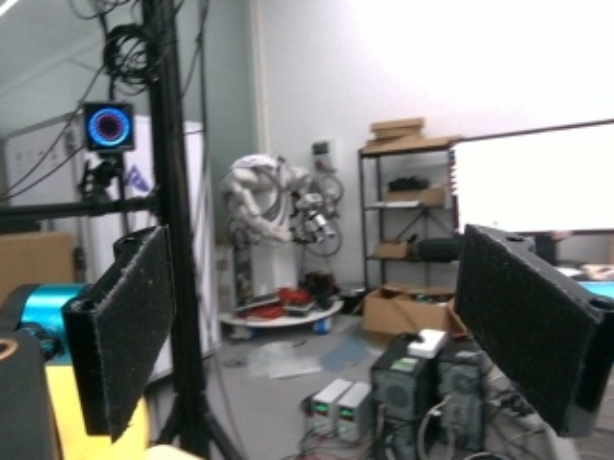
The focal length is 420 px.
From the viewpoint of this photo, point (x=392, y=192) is 10.6 feet away.
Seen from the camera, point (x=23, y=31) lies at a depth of 7.0 feet.
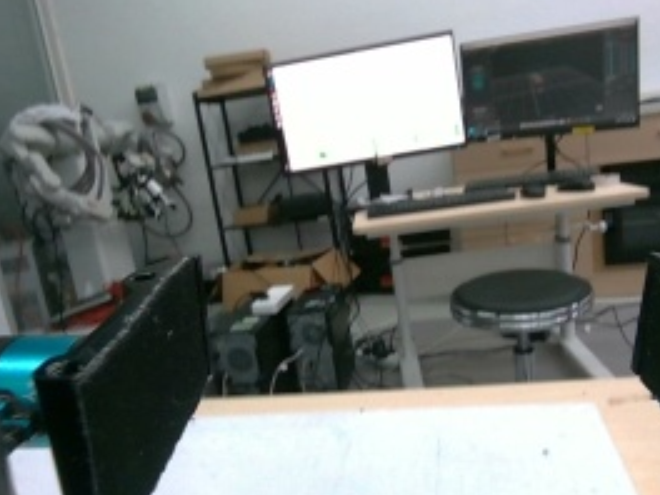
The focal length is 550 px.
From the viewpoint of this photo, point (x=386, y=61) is 5.7 feet away.
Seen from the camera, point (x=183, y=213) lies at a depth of 11.9 feet.
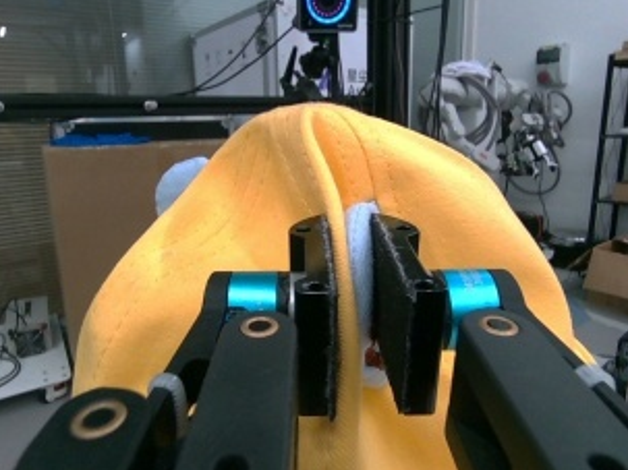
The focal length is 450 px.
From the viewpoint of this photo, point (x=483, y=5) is 11.0 feet away.
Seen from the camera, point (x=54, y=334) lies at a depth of 6.3 feet.
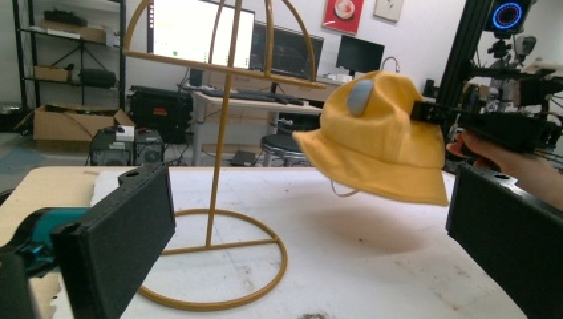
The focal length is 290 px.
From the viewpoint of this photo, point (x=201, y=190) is 1.4 feet away.
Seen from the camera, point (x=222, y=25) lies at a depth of 5.7 feet.
